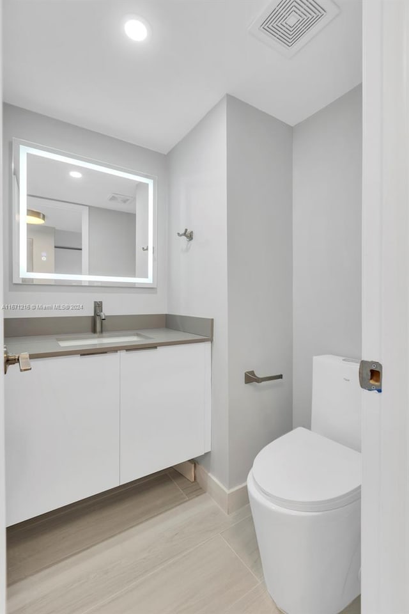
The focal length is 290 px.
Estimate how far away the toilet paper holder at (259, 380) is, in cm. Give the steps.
Opposite edges: (244, 377), (282, 377)
True size ≈ 22.0 cm
Size in the image = 282 − 244 = 38 px
Depth = focal length × true size / size in the image = 290 × 22.0 / 38 = 167.9 cm
